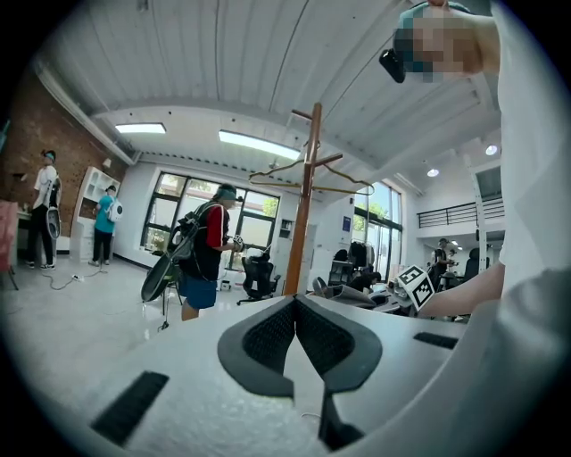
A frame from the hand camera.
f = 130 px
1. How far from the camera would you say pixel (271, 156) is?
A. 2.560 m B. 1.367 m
A. 2.560 m
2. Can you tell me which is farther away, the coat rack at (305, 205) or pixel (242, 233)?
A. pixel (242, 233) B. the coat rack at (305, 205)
A. pixel (242, 233)
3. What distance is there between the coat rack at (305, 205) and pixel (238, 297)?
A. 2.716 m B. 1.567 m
A. 2.716 m
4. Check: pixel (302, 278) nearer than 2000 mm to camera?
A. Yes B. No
B. No
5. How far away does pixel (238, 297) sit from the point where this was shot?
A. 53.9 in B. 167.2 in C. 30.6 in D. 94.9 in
D. 94.9 in
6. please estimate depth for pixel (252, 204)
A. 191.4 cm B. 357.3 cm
B. 357.3 cm
